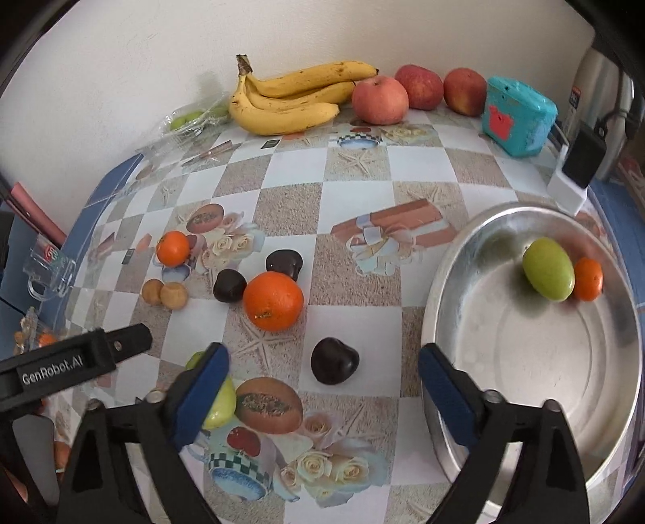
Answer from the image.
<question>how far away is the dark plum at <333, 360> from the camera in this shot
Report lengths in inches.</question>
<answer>Estimated at 5.4in.</answer>
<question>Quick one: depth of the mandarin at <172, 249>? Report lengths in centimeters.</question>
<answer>20.3cm or so.</answer>
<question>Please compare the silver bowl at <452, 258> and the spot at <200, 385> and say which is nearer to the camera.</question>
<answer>The spot at <200, 385>.</answer>
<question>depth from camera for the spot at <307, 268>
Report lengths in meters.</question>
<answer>0.190m or so.</answer>
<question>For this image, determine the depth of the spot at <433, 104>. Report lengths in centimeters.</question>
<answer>I'd estimate 25.8cm.</answer>
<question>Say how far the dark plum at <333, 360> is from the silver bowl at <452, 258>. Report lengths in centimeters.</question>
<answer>Straight line: 9.4cm.</answer>
